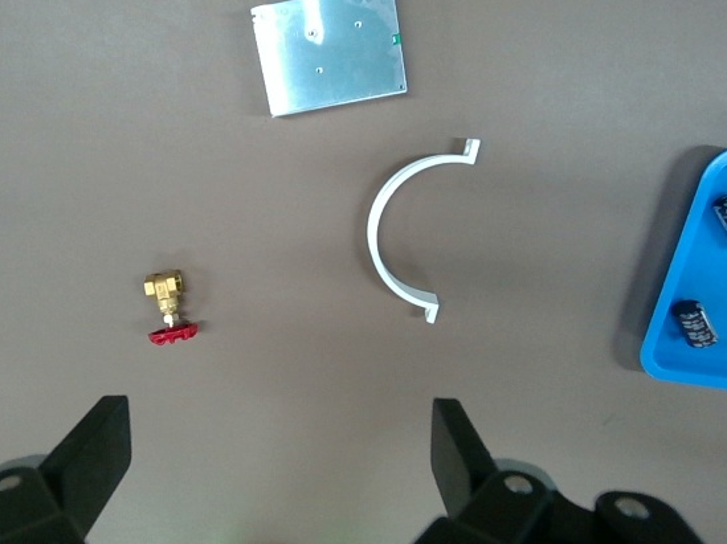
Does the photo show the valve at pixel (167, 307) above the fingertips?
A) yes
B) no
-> A
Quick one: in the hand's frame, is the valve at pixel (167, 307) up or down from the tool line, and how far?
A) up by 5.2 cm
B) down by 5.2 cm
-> B
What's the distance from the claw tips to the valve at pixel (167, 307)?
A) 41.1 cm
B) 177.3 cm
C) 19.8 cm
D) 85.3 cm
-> A
